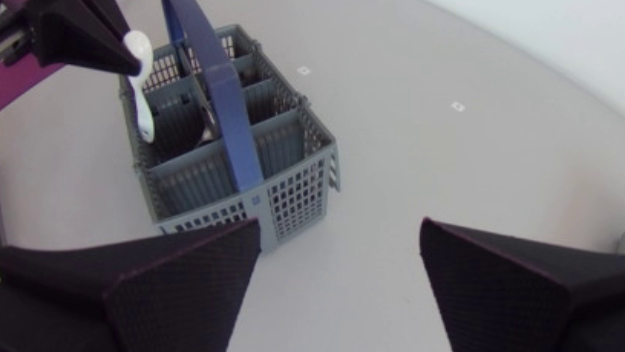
Check if the spot at [457, 325] is closer to camera than the basket at [253, 170].
A. Yes
B. No
A. Yes

So which is further, the spot at [201, 184] or the spot at [604, 14]?
A. the spot at [201, 184]
B. the spot at [604, 14]
B. the spot at [604, 14]

From this vantage point, how far off is the white spoon at [140, 86]?
A. 302 millimetres
B. 210 millimetres
C. 434 millimetres
D. 146 millimetres
B. 210 millimetres

What's the extra depth of the spot at [524, 216] beyond the spot at [445, 259]?
A. 261 millimetres
B. 565 millimetres
A. 261 millimetres

what is distance of the spot at [134, 55] to the camera
A. 194 millimetres
B. 311 millimetres
C. 121 millimetres
D. 497 millimetres
A. 194 millimetres

How distant is the basket at [253, 170] from the white spoon at [140, 86]?
A. 189 millimetres
B. 367 millimetres
C. 97 millimetres
D. 50 millimetres
C. 97 millimetres

How far into the scene is the spot at [585, 9], counting from the camera?
A. 423 millimetres
B. 294 millimetres
C. 205 millimetres
A. 423 millimetres

